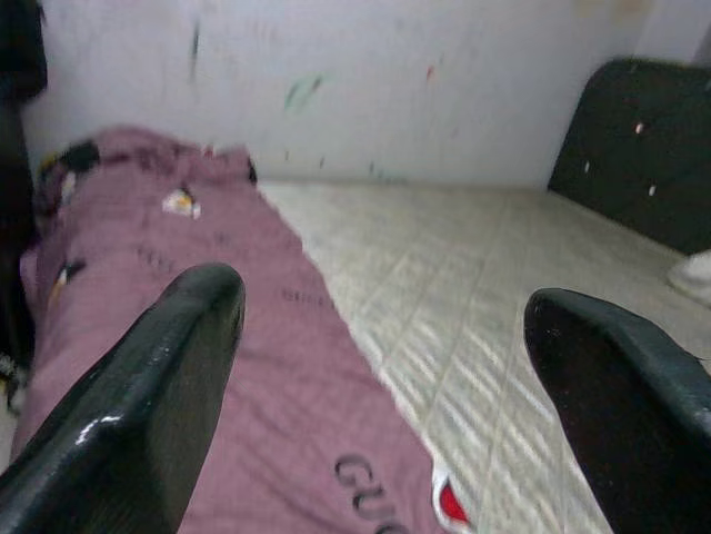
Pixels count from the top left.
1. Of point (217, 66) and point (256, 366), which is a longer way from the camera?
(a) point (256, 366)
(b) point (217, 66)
b
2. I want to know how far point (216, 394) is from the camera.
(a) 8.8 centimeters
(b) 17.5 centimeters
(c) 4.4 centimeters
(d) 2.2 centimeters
a
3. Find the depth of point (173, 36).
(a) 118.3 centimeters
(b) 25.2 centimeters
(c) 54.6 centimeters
a
